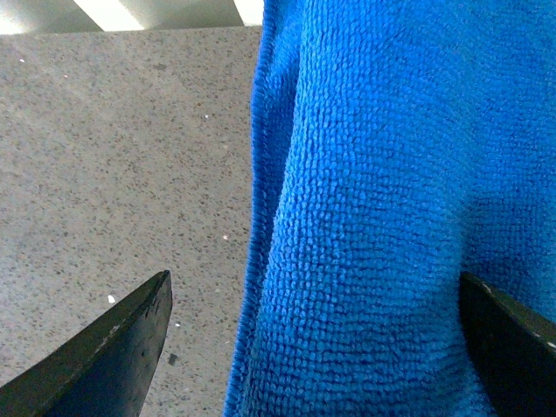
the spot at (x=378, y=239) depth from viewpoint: 80mm.
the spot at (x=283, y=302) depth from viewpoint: 78mm.
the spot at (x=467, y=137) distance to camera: 102mm.
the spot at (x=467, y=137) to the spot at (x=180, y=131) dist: 238mm.
